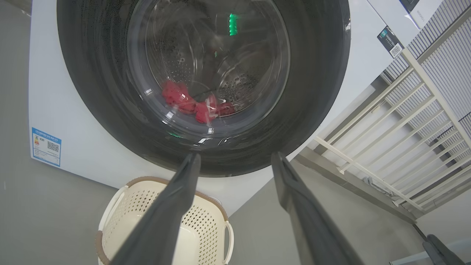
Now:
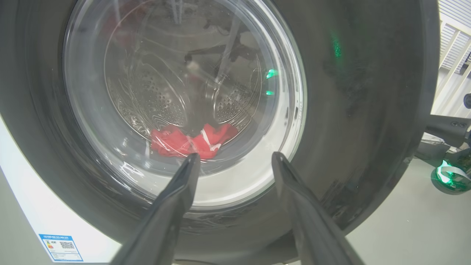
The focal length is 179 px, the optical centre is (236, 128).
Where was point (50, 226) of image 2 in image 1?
[48, 125]
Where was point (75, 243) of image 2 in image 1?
[60, 148]
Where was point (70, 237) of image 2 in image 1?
[60, 141]
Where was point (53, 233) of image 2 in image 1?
[47, 132]
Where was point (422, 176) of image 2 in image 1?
[360, 212]
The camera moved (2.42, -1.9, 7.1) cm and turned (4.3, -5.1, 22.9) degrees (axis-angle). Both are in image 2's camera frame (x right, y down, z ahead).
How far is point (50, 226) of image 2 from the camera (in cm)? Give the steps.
Same point in image 1: (48, 125)
Lens distortion: too large to triangulate
Depth ≈ 33.0 cm
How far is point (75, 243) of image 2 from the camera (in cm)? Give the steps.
Same point in image 1: (60, 148)
Lens distortion: too large to triangulate
Depth ≈ 36.1 cm
